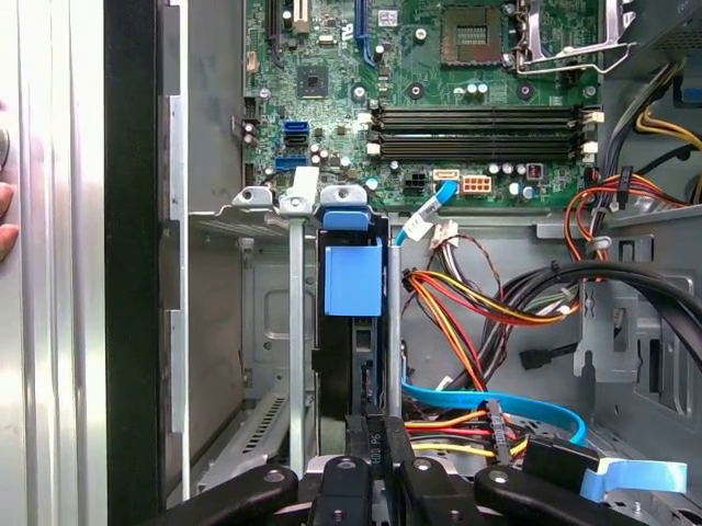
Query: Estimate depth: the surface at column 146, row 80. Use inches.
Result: It's roughly 6 in from the lens.
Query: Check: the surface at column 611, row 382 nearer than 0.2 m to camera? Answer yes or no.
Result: no
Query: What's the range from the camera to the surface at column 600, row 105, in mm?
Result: The depth is 284 mm.
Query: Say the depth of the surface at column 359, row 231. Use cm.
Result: The depth is 17 cm.
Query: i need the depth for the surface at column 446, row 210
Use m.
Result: Approximately 0.31 m.
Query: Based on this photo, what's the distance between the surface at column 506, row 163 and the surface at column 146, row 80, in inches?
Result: approx 9 in
